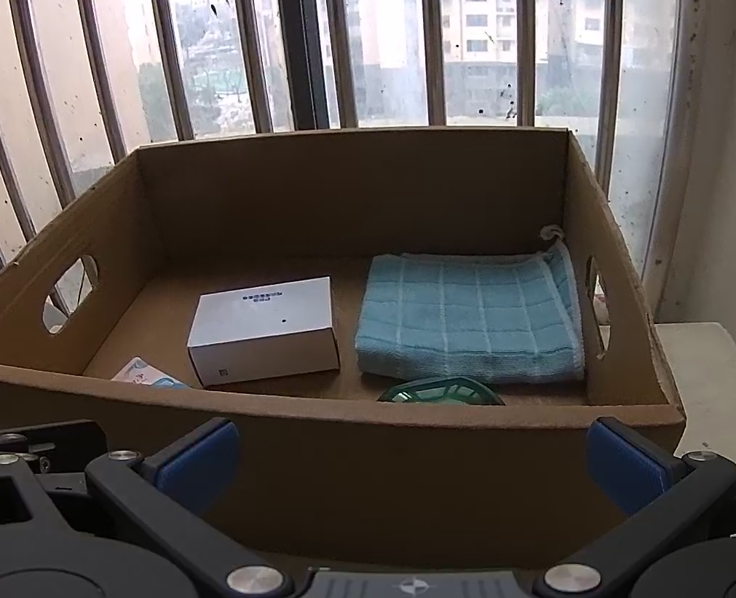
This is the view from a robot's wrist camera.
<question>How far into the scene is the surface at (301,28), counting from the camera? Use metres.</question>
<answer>Approx. 0.669 m.</answer>
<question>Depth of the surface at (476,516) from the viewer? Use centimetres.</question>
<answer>Approx. 19.4 cm.</answer>
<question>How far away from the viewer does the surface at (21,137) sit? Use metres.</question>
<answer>Approx. 0.737 m.</answer>
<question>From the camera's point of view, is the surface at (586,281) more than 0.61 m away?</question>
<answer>Nope.</answer>
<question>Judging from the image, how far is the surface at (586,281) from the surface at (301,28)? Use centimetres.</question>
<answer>Approx. 54.3 cm.</answer>
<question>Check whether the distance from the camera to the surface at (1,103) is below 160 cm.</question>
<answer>Yep.</answer>
